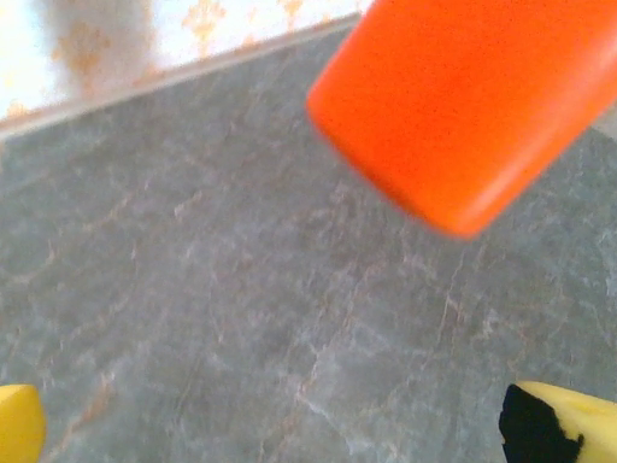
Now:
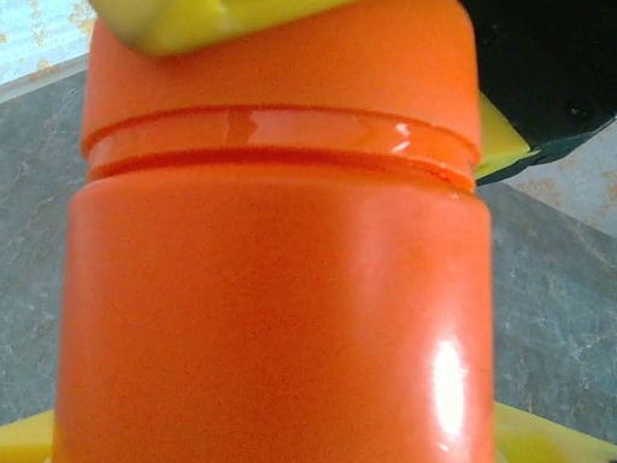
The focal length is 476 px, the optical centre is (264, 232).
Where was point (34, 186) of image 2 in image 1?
[239, 143]
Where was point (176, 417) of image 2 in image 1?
out of view
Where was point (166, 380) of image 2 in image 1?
out of view
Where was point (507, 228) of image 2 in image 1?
out of view
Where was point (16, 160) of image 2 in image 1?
[225, 120]
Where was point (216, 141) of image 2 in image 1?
out of view
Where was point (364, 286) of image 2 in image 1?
out of view
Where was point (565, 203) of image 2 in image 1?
out of view
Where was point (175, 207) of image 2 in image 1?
out of view
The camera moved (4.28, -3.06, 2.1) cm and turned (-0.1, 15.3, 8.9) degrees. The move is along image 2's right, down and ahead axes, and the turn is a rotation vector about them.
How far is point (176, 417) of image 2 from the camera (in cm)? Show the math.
In image 1: out of view, so can't triangulate
Depth ≈ 4.8 cm
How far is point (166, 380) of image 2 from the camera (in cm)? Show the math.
In image 1: out of view, so can't triangulate
Depth ≈ 4.8 cm
